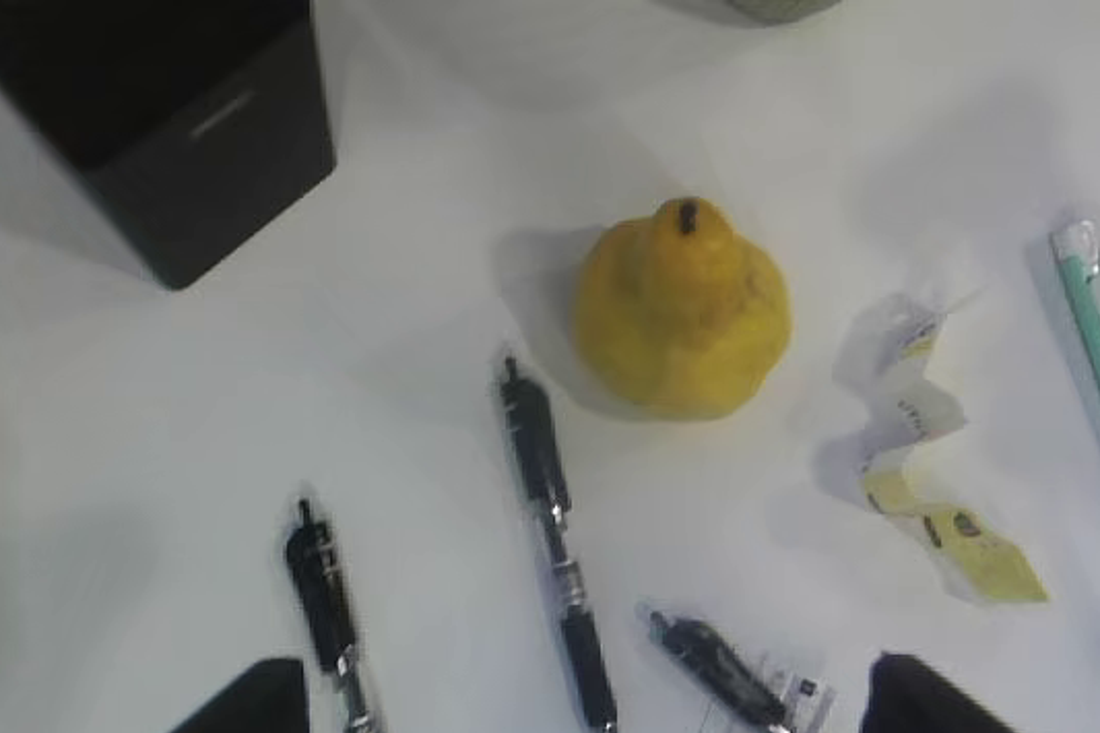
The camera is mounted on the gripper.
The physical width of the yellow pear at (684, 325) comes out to 7 centimetres.
